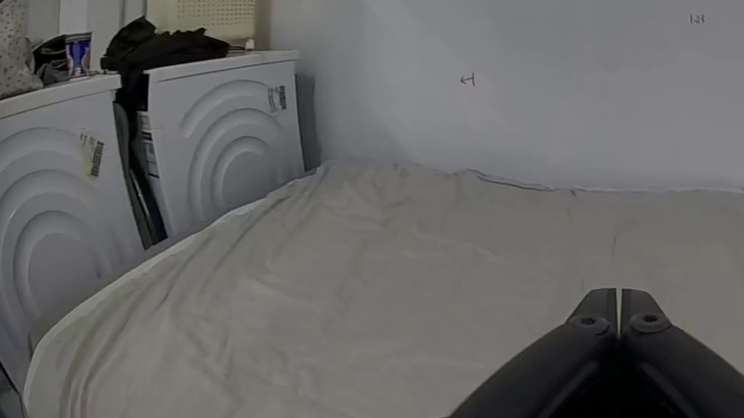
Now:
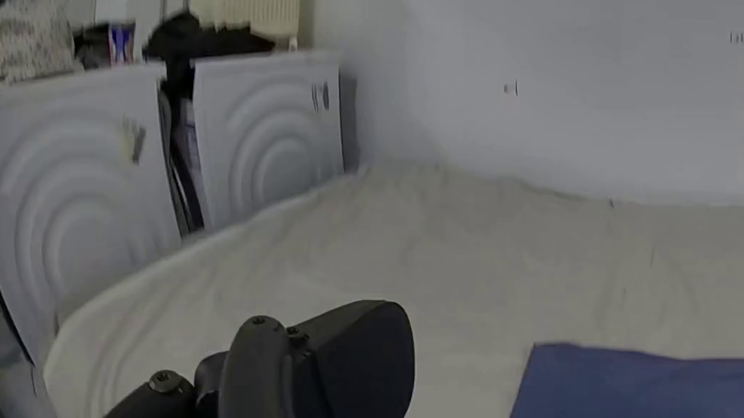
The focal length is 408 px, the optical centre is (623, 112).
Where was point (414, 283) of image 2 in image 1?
[369, 286]
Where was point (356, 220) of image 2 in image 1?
[313, 223]
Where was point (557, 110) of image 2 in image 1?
[515, 100]
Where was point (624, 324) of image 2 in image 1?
hidden
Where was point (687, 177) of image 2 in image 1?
[652, 163]
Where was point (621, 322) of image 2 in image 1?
hidden
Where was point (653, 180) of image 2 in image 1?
[617, 168]
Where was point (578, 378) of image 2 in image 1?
hidden
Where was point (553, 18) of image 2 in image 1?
[508, 5]
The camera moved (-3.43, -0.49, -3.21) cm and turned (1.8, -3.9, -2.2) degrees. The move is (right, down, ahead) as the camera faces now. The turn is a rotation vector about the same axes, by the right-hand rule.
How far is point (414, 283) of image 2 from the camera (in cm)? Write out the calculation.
Same point in image 1: (369, 286)
Lens distortion: too large to triangulate
Depth ≈ 56.9 cm
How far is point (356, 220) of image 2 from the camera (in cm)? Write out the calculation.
Same point in image 1: (313, 223)
Lens distortion: too large to triangulate
Depth ≈ 72.7 cm
